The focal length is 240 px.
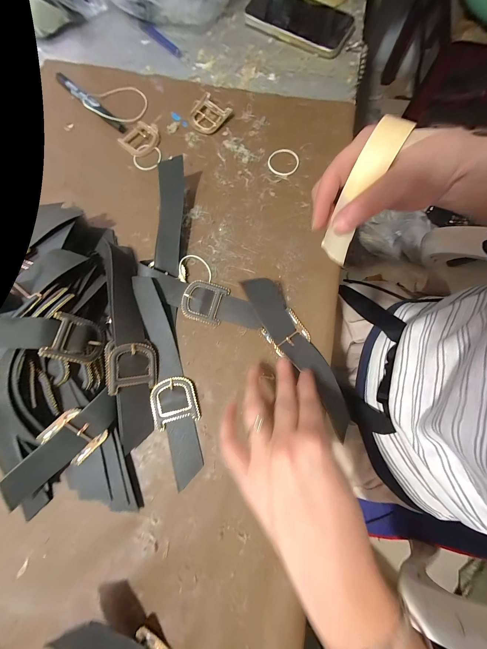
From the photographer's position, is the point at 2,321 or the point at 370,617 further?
the point at 2,321

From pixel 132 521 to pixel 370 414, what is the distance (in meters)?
0.31

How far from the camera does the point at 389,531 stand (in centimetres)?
43.6

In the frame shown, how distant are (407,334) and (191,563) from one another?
1.162 ft

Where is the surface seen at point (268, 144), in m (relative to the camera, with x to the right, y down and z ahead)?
(0.034, -0.248, 0.325)

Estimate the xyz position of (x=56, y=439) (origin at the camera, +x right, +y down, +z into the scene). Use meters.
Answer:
(-0.181, 0.111, 0.229)

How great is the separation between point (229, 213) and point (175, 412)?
9.86 inches

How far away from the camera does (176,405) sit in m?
0.26

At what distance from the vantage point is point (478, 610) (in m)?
0.28

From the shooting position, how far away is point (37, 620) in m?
0.22

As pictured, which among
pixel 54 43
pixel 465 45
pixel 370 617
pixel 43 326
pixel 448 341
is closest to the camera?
pixel 370 617

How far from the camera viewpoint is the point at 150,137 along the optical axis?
1.074 ft

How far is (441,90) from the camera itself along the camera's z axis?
2.670ft

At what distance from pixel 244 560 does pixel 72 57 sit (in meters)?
0.72

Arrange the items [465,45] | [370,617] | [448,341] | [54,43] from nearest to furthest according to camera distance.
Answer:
[370,617], [448,341], [54,43], [465,45]

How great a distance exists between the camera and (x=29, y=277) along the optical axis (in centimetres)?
24.8

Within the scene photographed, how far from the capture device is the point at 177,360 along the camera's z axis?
0.891ft

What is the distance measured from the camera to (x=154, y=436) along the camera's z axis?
0.26 meters

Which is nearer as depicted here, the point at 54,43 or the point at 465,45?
the point at 54,43

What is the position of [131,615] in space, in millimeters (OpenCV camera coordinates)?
(-105, 271, 219)

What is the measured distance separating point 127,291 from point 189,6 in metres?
0.42

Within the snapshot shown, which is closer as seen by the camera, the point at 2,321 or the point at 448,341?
the point at 2,321

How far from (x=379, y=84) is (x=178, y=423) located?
1.87 meters
